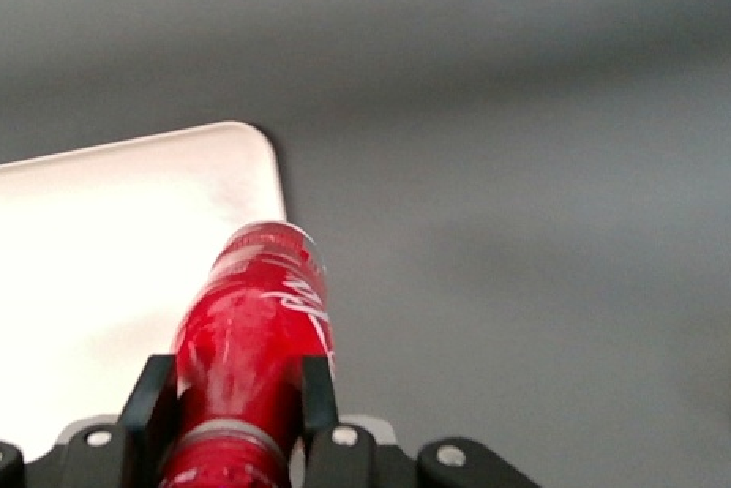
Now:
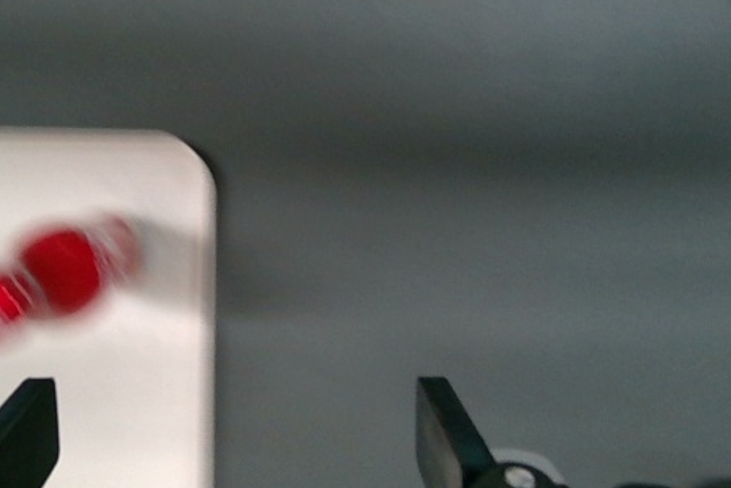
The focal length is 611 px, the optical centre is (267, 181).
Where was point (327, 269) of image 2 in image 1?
[384, 204]
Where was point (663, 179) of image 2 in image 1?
[671, 68]
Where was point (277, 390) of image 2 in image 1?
[361, 313]
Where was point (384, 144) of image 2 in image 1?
[411, 90]
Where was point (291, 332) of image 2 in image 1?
[363, 262]
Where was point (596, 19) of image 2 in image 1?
out of view
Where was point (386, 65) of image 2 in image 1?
[399, 23]
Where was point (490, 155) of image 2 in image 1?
[506, 80]
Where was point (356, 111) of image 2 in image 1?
[381, 67]
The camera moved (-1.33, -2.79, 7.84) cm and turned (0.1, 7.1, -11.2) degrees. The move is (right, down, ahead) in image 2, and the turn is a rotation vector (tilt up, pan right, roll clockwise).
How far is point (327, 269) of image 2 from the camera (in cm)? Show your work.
In image 1: (384, 204)
Lens distortion: small
With the camera's turn undone = (384, 204) rotated by (-0.1, -7.1, 11.2) degrees = (301, 219)
Shift in y = 219 - 269 = -50 px
Pixels from centre = 219 - 181 = 38 px
Depth = (focal length × move down - pixels from centre × move ahead) / shift = (611 × (-2.79) - 38 × 7.84) / (-50) = (-1704.69 - 297.92) / (-50) = -2002.61 / (-50) = 40.1 cm
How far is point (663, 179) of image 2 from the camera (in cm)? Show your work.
In image 1: (671, 68)
Lens distortion: small
With the camera's turn undone = (671, 68) rotated by (-0.1, -7.1, 11.2) degrees = (583, 145)
Shift in x = 583 - 663 = -80 px
Pixels from centre = 583 - 267 = 316 px
Depth = (focal length × move right - pixels from centre × move ahead) / shift = (611 × (-1.33) - 316 × 7.84) / (-80) = (-812.63 - 2477.44) / (-80) = -3290.07 / (-80) = 41.1 cm
